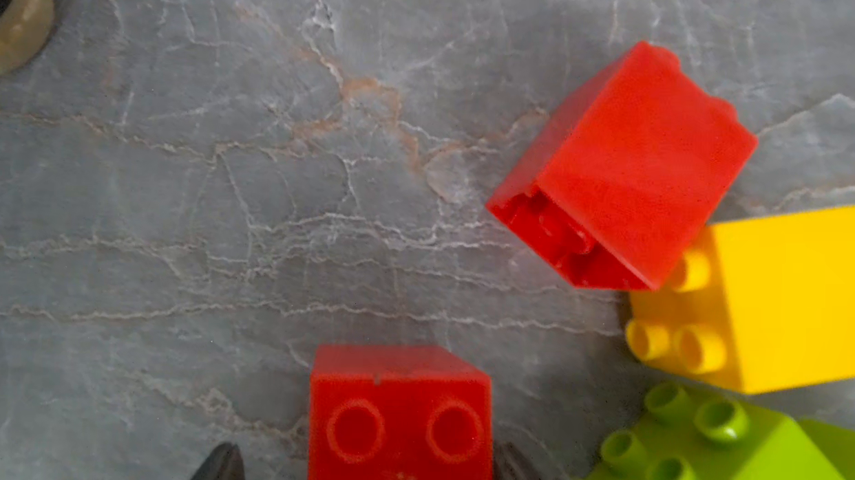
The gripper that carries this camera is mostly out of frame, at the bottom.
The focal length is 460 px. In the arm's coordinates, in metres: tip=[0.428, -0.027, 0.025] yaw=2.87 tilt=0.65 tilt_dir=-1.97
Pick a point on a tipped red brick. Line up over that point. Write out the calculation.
Tipped red brick: pixel (632, 166)
Going straight down, the gripper lands at: (359, 477)
Offset right in the image ≈ 0.054 m
Offset up in the image ≈ 0.059 m
Image right, in the arm's axes = (cos(yaw), sin(yaw)) = (cos(2.87), sin(2.87)) = (-0.963, 0.268)
Image up, in the arm's axes = (-sin(yaw), cos(yaw)) = (-0.268, -0.963)
Move = offset right × image right + offset up × image up = 0.054 × (-0.963, 0.268) + 0.059 × (-0.268, -0.963) = (-0.068, -0.042) m
Goal = tip + move = (0.428, -0.027) + (-0.068, -0.042) = (0.360, -0.069) m
Length of the move = √((-0.068)² + (-0.042)²) = 0.080 m
Already lined up (within 0.02 m)? 0.080 ≥ 0.02, so no
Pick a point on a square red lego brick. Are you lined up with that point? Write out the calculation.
Square red lego brick: pixel (399, 465)
Going straight down, the gripper lands at: (359, 477)
Offset right in the image ≈ 0.005 m
Offset up in the image ≈ 0.009 m
Image right, in the arm's axes = (cos(yaw), sin(yaw)) = (cos(2.87), sin(2.87)) = (-0.963, 0.268)
Image up, in the arm's axes = (-sin(yaw), cos(yaw)) = (-0.268, -0.963)
Move = offset right × image right + offset up × image up = 0.005 × (-0.963, 0.268) + 0.009 × (-0.268, -0.963) = (-0.007, -0.007) m
Goal = tip + move = (0.428, -0.027) + (-0.007, -0.007) = (0.421, -0.034) m
Length of the move = √((-0.007)² + (-0.007)²) = 0.010 m
Lined up (within 0.02 m)? 0.010 < 0.02, so yes
